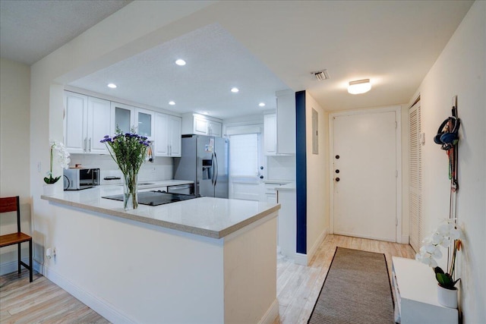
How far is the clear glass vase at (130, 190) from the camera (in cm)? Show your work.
Edge pixels: (128, 174), (129, 210)
Physical span ≈ 26.0 cm
Span in the image = sqrt((129 - 128)^2 + (210 - 174)^2) = 36 px
Focal length ≈ 230 px
Depth = focal length * physical span / span in the image = 230 * 26.0 / 36 = 166.1 cm
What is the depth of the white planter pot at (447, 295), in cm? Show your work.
Edge pixels: (437, 284), (456, 308)
Physical span ≈ 17.9 cm
Span in the image = sqrt((456 - 437)^2 + (308 - 284)^2) = 31 px
Depth = focal length * physical span / span in the image = 230 * 17.9 / 31 = 132.8 cm
